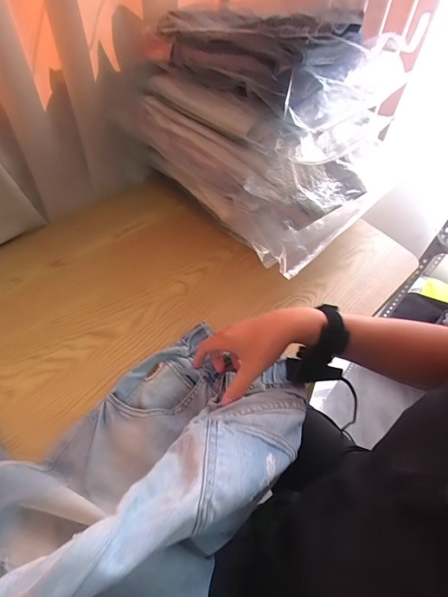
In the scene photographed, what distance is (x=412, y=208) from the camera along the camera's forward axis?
1311 millimetres

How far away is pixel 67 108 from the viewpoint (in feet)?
1.946

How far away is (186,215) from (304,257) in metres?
0.291

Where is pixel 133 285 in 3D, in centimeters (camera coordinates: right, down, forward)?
(-16.3, -2.3, 60.3)

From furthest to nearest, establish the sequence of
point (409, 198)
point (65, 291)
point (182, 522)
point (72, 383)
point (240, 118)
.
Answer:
point (409, 198) → point (65, 291) → point (240, 118) → point (72, 383) → point (182, 522)

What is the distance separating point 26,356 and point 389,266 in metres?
0.664

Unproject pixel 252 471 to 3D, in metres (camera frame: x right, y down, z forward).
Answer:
(0.024, 0.149, 0.283)

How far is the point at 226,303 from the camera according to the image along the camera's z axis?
1.945 feet

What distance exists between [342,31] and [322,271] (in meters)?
0.379

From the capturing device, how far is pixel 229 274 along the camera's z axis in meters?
0.626

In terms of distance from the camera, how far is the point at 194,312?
574 mm

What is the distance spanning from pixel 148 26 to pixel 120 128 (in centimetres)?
17.7

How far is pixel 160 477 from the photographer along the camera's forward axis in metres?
0.274

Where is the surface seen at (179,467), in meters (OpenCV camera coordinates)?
(-0.040, 0.150, 0.294)

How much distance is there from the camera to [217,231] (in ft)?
2.246

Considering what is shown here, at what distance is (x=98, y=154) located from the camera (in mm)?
691

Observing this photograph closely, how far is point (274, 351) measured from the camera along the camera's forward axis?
0.399 m

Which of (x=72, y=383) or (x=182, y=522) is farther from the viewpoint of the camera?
(x=72, y=383)

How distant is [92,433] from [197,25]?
652 millimetres

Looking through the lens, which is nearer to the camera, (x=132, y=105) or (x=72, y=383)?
(x=72, y=383)

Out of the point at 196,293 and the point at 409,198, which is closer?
the point at 196,293

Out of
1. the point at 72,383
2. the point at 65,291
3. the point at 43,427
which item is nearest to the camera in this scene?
the point at 43,427

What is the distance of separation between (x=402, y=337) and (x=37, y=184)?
2.250 ft
